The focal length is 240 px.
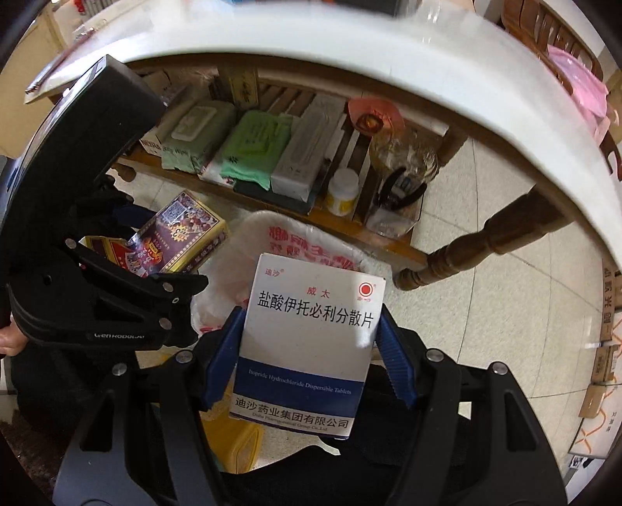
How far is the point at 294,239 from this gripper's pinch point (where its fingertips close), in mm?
285

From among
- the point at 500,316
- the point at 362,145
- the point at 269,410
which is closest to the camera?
the point at 269,410

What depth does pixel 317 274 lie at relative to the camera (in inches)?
4.13

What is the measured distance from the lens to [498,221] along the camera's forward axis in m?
0.235

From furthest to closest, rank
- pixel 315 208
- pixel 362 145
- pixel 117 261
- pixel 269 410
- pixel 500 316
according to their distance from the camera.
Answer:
1. pixel 500 316
2. pixel 362 145
3. pixel 315 208
4. pixel 117 261
5. pixel 269 410

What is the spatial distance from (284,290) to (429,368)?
0.219 feet

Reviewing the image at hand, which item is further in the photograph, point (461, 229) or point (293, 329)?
point (461, 229)

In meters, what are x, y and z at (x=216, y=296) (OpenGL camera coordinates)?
(-0.155, -0.074, -0.363)

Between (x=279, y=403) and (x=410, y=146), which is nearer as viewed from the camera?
(x=279, y=403)

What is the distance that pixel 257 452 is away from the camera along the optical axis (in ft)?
1.359

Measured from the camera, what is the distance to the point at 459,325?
54.9 cm

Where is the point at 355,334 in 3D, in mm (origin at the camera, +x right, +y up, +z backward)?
(19, -37, -99)

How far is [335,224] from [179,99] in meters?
0.432

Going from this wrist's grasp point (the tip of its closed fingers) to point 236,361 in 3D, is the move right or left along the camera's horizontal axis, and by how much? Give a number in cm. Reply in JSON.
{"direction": "left", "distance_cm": 3.3}

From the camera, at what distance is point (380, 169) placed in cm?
42.0

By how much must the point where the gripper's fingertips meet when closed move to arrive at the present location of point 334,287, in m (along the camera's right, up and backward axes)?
(0.009, 0.020, 0.025)

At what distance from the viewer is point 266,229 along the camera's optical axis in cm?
39.4

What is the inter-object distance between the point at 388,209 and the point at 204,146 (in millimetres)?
357

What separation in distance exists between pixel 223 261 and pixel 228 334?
0.968ft

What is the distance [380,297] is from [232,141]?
1.337 feet

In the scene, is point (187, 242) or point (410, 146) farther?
point (410, 146)

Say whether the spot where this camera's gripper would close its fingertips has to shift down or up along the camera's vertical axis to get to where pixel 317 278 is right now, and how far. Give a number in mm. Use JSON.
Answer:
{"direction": "up", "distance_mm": 24}

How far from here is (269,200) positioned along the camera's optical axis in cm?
41.1

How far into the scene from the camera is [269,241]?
1.395 feet

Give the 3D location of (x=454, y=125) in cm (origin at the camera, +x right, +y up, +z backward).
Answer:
(6.7, 5.8, -8.6)

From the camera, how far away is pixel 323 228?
42.7 centimetres

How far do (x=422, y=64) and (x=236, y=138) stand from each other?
0.396 meters
